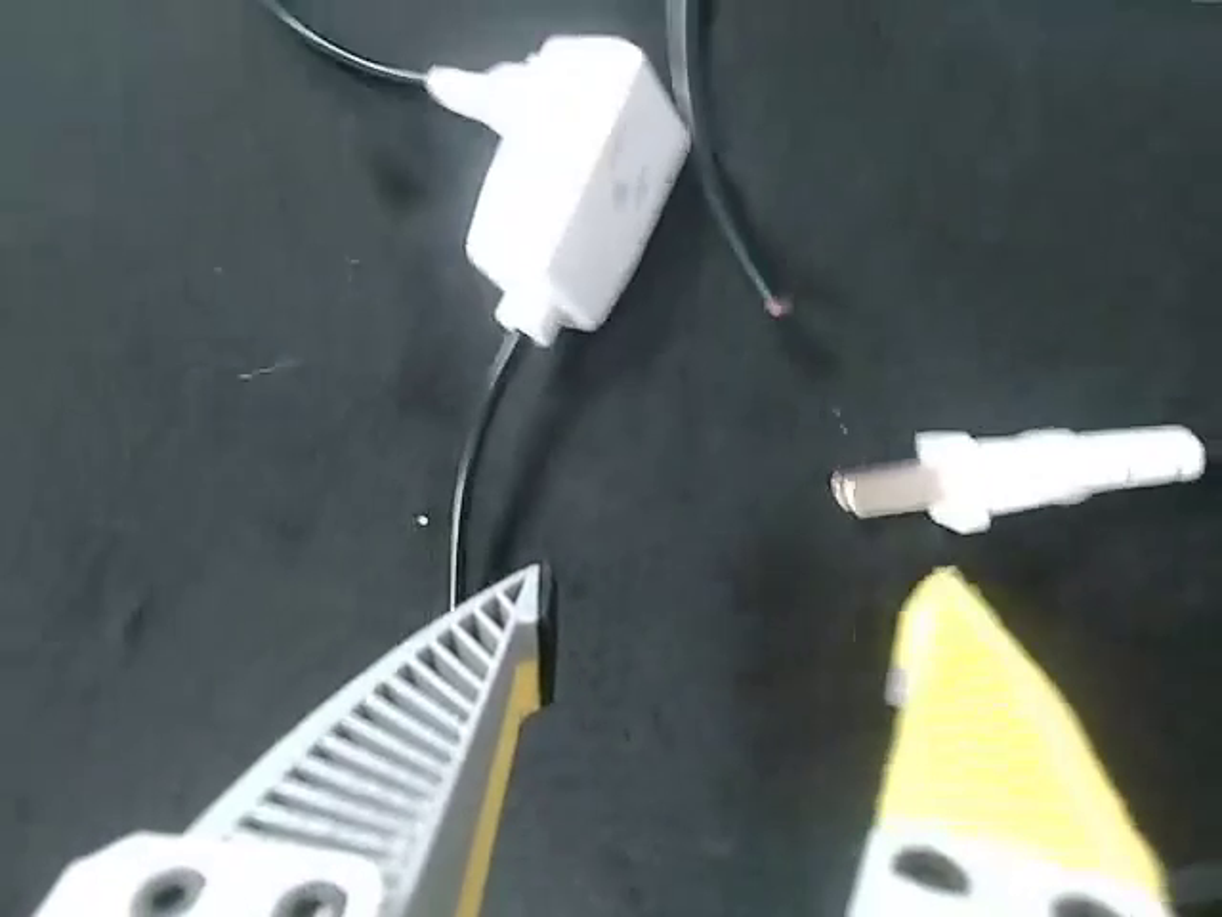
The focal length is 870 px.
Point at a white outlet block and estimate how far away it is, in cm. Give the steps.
Location: (575, 182)
Edge pixels: (540, 50), (608, 314)
Span in pixels = √((608 - 540)² + (314 - 50)²) = 273 px
Actual span ≈ 5.4 cm
Distance = focal length × actual span / span in pixels = 870 × 5.4 / 273 = 17.2 cm
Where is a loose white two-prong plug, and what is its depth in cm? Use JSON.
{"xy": [1032, 476], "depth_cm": 14.0}
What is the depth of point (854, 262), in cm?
17.0
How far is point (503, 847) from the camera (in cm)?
16.3
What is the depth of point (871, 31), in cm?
18.1
